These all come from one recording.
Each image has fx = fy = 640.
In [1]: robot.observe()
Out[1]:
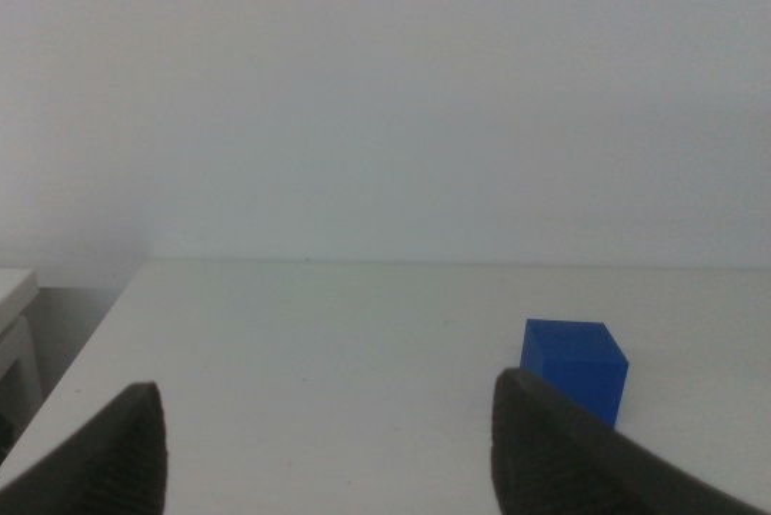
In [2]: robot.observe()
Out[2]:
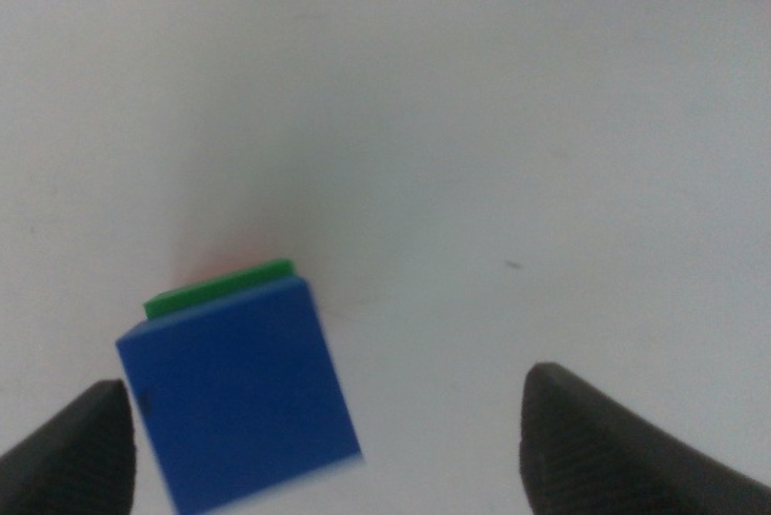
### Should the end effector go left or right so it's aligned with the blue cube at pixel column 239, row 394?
left

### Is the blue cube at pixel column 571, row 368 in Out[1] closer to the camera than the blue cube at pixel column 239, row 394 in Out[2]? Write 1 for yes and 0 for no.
0

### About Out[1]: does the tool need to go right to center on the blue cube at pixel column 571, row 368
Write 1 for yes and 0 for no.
1

